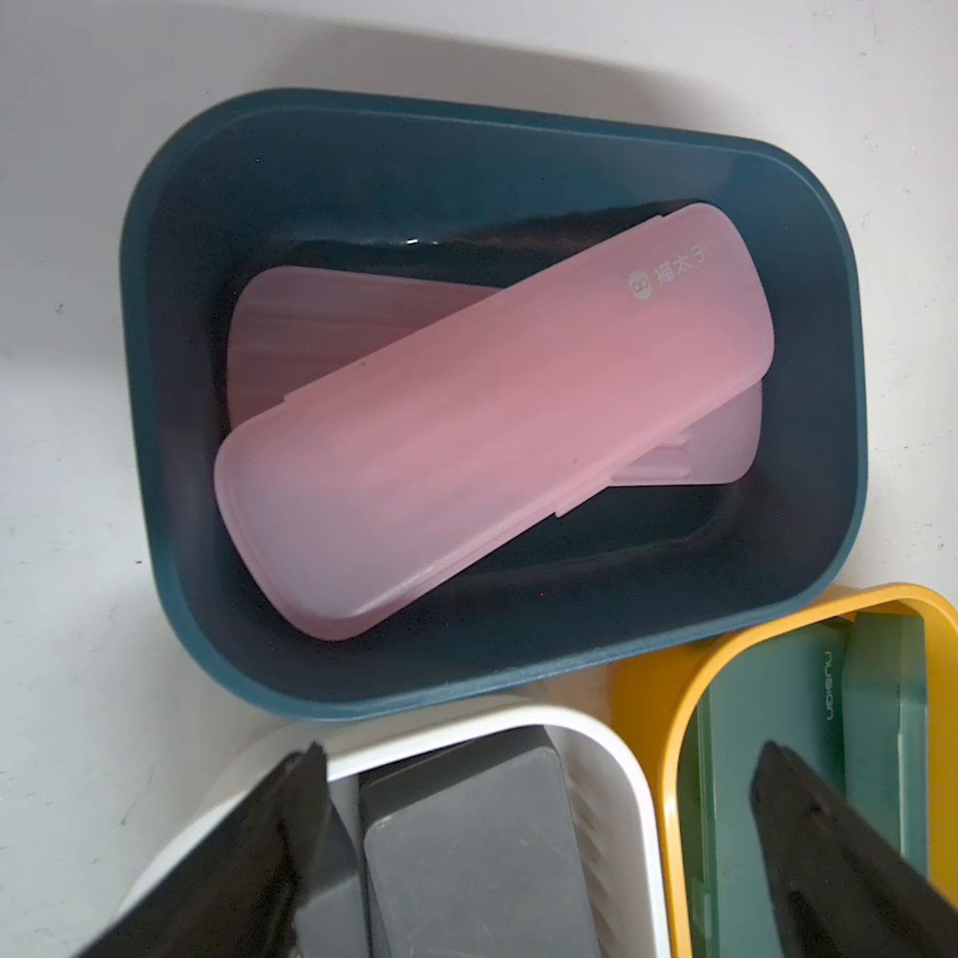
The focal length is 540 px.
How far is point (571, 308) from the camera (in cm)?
20.2
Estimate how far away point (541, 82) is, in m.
0.238
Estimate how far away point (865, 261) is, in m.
0.302
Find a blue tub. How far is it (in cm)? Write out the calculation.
Location: (308, 177)
Opposite edges: (133, 419), (861, 357)
Size in the image = sqrt((861 - 133)^2 + (419 - 357)^2) = 731 px
Actual size ≈ 24.4 cm
Depth = focal length * actual size / size in the image = 540 * 24.4 / 731 = 18.0 cm
